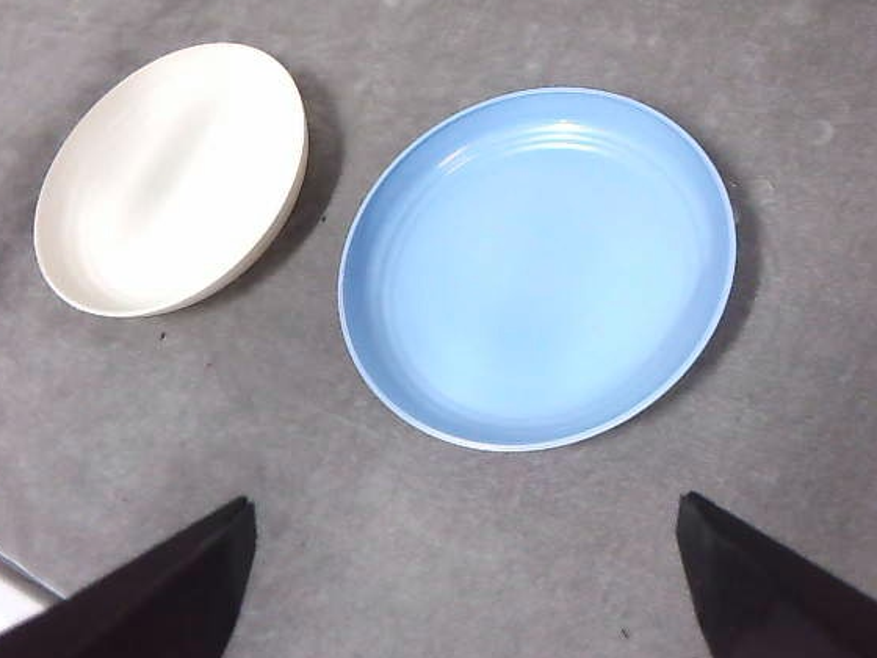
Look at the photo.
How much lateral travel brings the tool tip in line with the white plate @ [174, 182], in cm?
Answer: Should be 19.5 centimetres left.
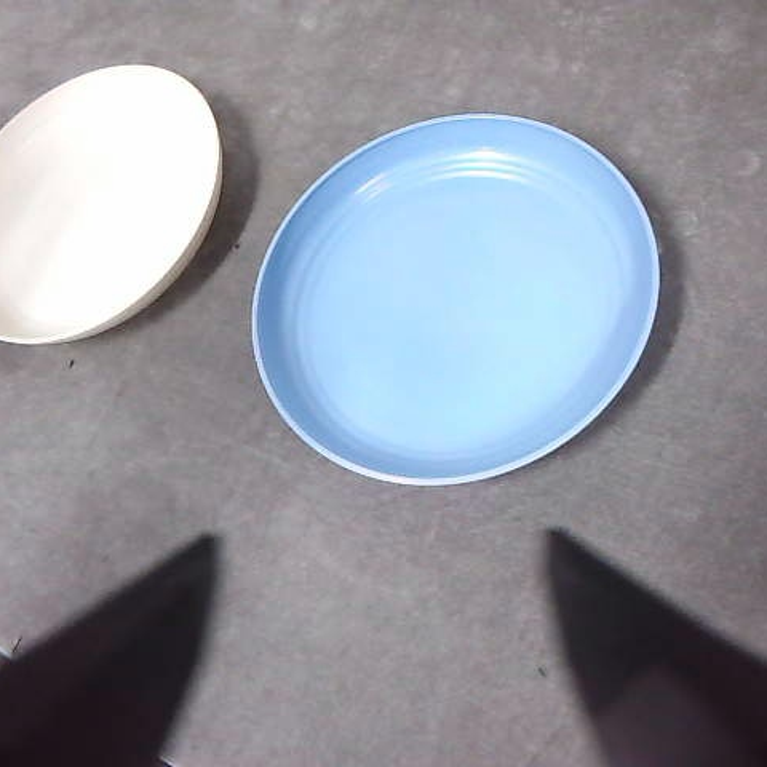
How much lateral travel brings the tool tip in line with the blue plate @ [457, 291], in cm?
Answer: Should be 3.9 centimetres right.
